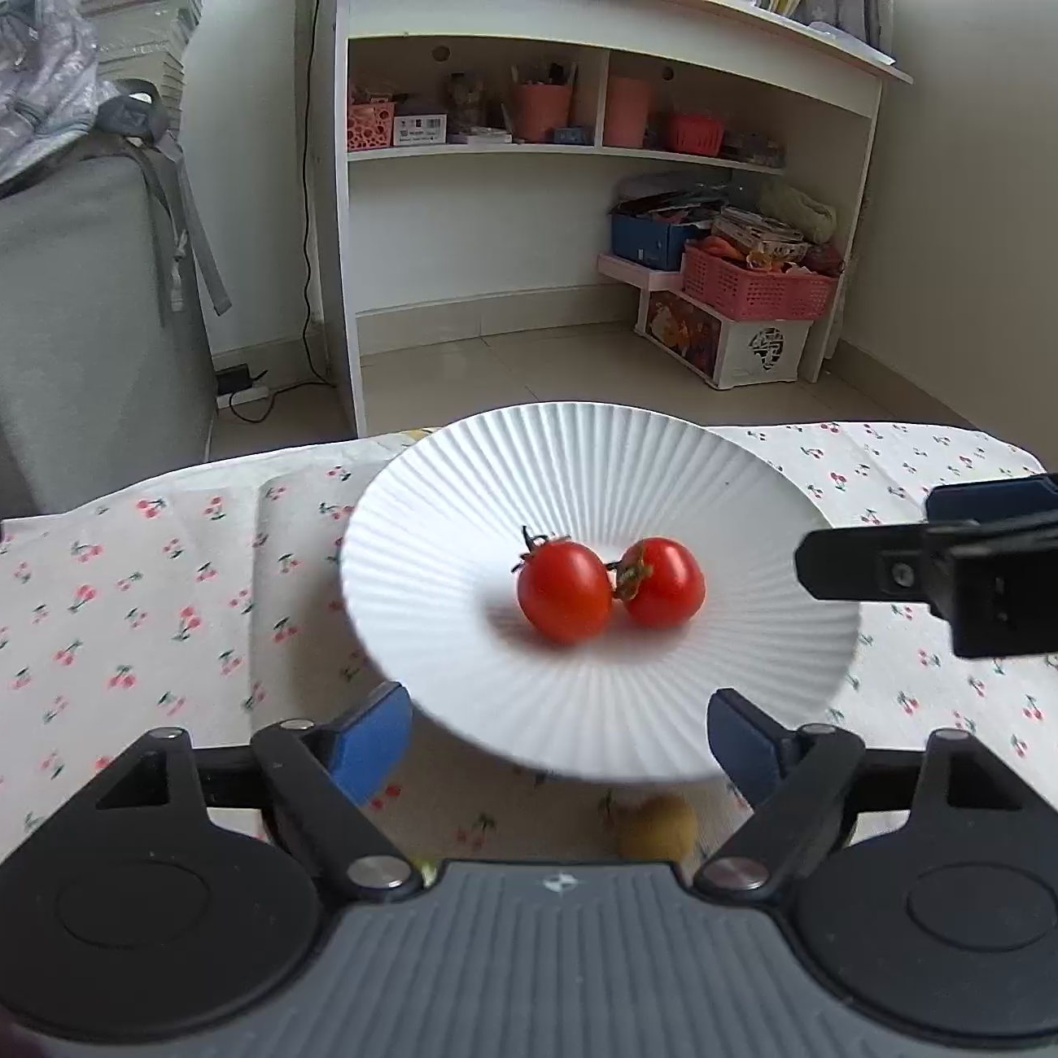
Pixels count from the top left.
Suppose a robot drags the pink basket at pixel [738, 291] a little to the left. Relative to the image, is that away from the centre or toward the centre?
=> toward the centre
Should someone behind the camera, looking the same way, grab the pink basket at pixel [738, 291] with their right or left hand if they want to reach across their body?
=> left
